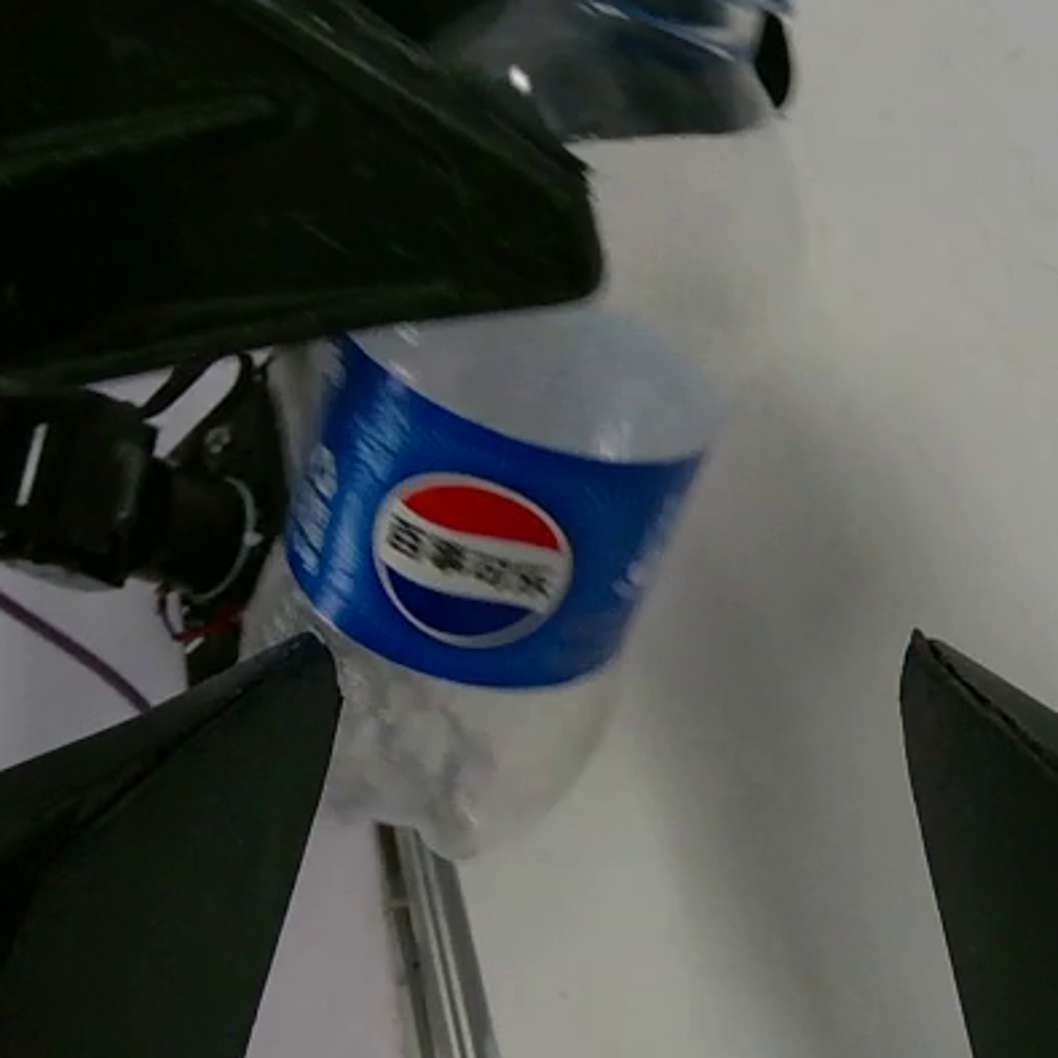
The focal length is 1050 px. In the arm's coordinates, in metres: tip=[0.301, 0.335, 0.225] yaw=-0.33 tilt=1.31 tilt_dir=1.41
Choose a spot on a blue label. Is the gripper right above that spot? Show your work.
Blue label: at (491, 553)
Where the gripper would land: (1012, 811)
Offset right in the image: about -0.007 m
Offset up in the image: about 0.011 m
Image right, in the arm's axes = (cos(yaw), sin(yaw)) = (cos(-0.33), sin(-0.33)) = (0.946, -0.324)
Image up, in the arm's axes = (-sin(yaw), cos(yaw)) = (0.324, 0.946)
Move = offset right * image right + offset up * image up = -0.007 * (0.946, -0.324) + 0.011 * (0.324, 0.946) = (-0.003, 0.013) m
Goal = tip + move = (0.301, 0.335) + (-0.003, 0.013) = (0.298, 0.348) m
Length of the move = sqrt((-0.003)^2 + 0.013^2) = 0.013 m
Lined up (within 0.02 m)? 0.013 < 0.02, so yes
